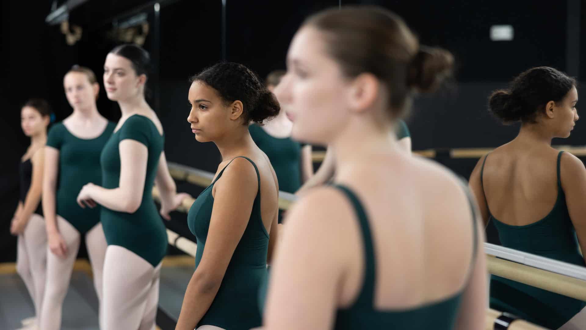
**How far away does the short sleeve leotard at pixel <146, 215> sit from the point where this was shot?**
12.2 feet.

